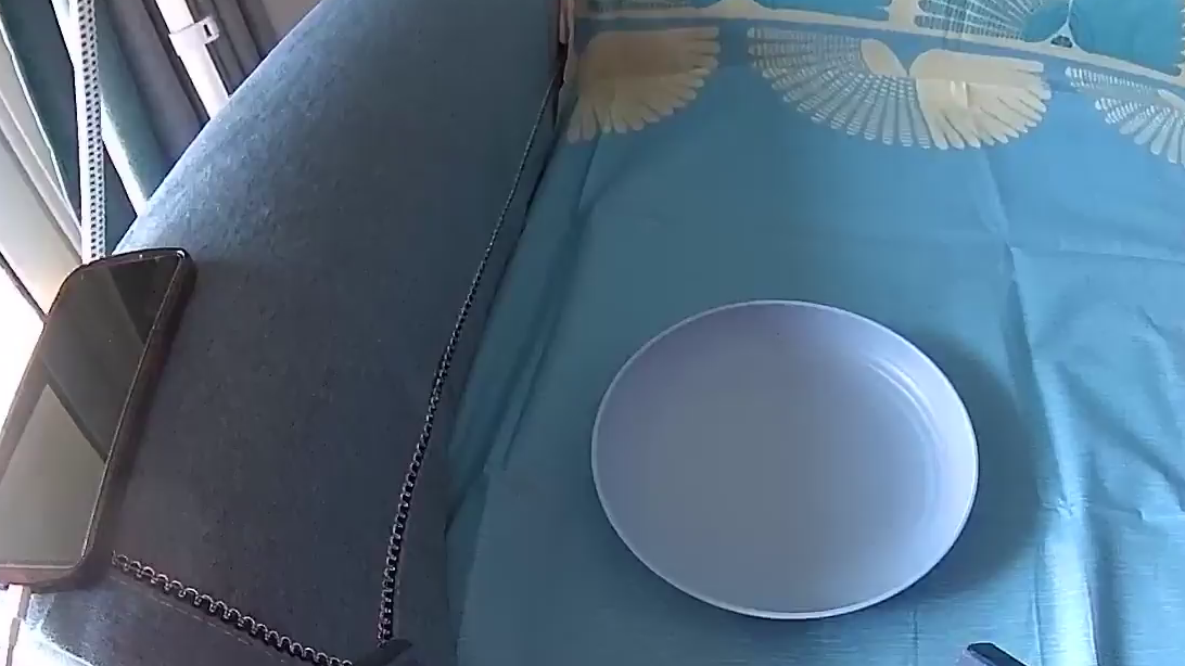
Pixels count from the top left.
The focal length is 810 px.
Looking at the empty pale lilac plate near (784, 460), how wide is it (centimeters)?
19.6 cm
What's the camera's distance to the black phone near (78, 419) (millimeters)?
248 mm
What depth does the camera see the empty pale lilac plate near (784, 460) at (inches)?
16.5 in
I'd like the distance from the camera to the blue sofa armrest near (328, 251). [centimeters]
34.3 cm
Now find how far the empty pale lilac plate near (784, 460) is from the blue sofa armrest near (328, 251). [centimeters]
25.1 cm
